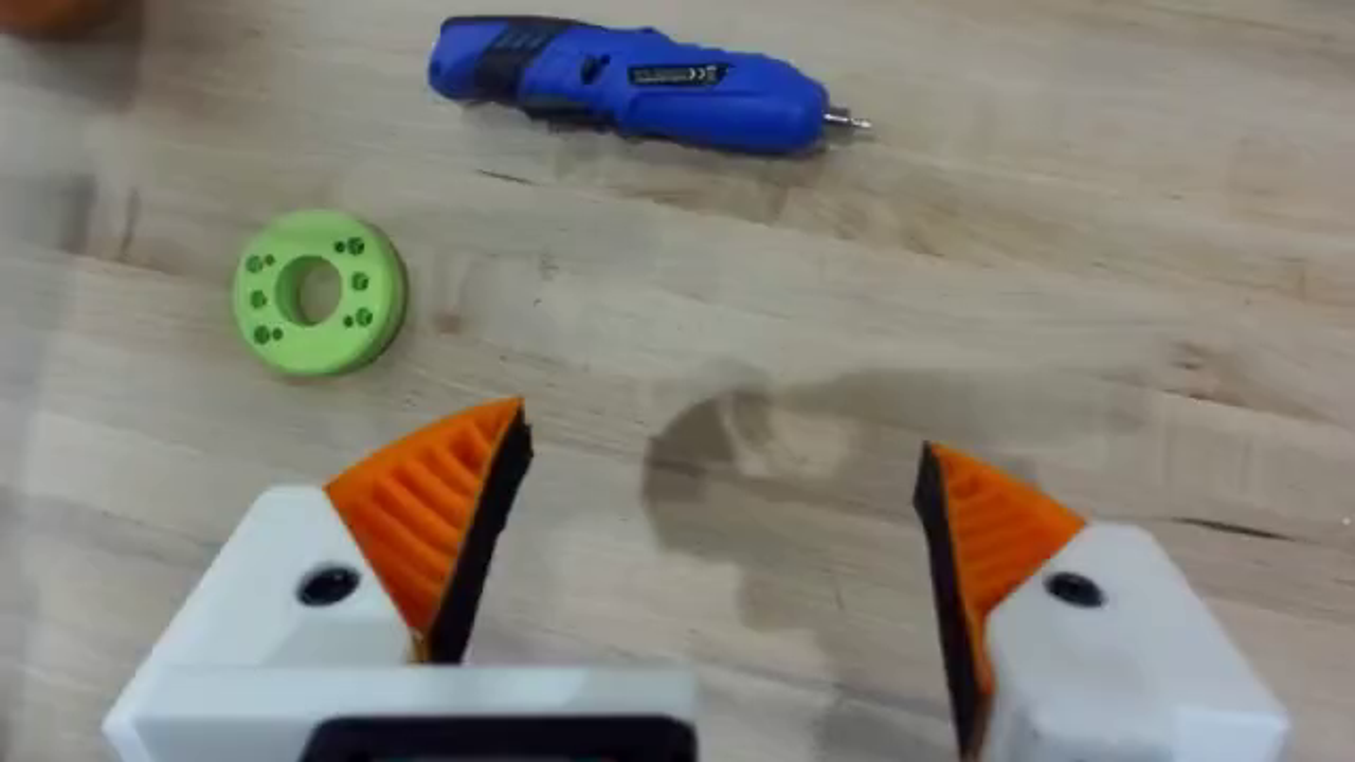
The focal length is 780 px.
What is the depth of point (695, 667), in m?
0.397
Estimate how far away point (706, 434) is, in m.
0.404
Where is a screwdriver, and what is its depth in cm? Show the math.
Position in the image: (631, 85)
Edge pixels: (432, 50), (846, 115)
Size in the image = sqrt((846 - 432)^2 + (115 - 50)^2) = 419 px
Real size: about 21.6 cm
Depth = focal length * real size / size in the image = 780 * 21.6 / 419 = 40.2 cm
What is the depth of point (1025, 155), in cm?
39.8
